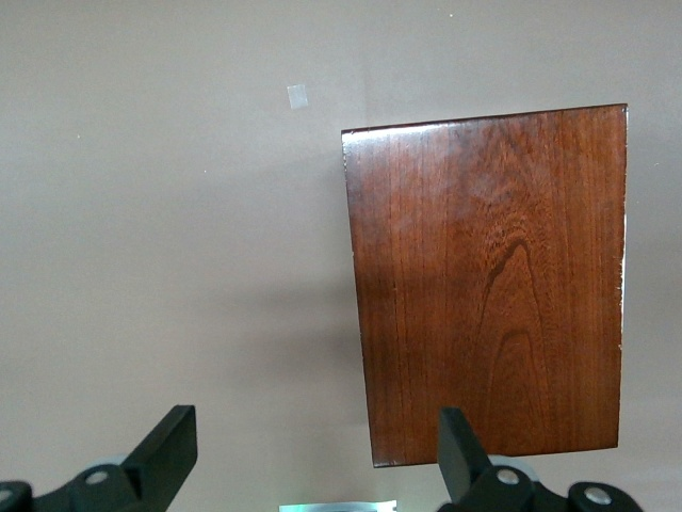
Of point (x=282, y=22) and point (x=541, y=446), the one with the larger depth is point (x=282, y=22).
Weighing point (x=230, y=68) against point (x=363, y=238) for camera distance, the nearer is point (x=363, y=238).
In this photo, of point (x=533, y=399) and point (x=350, y=250), the one closer to the camera is point (x=533, y=399).
The picture puts point (x=317, y=184) at a depth of 0.582 m.
The straight-line distance between point (x=350, y=250) and point (x=533, y=399) is 0.302 m.
